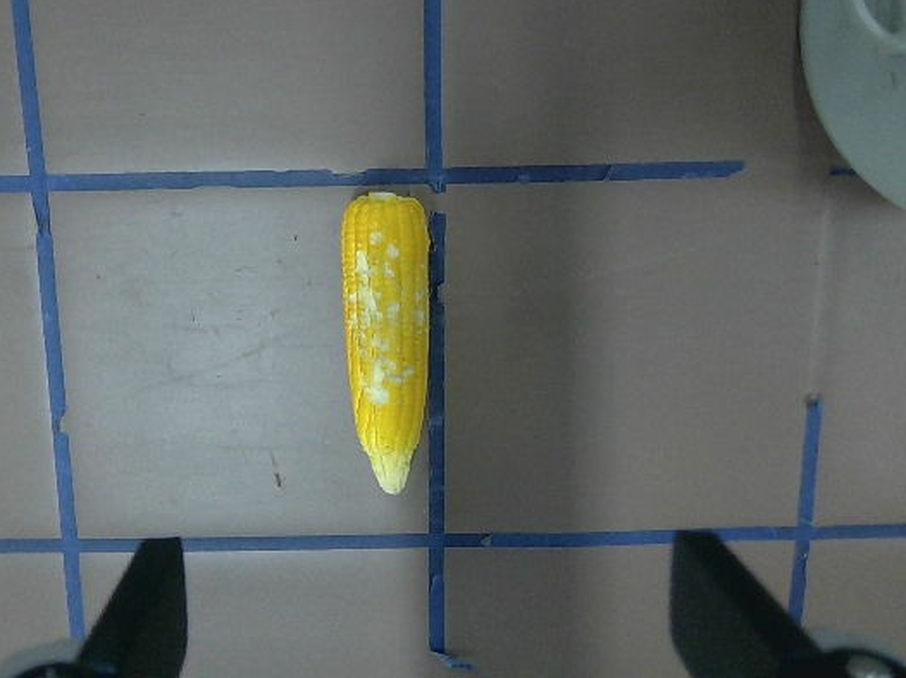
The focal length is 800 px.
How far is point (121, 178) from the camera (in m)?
0.476
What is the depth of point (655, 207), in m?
0.478
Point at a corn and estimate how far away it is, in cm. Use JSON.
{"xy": [383, 238], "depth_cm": 43.2}
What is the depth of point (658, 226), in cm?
48.0
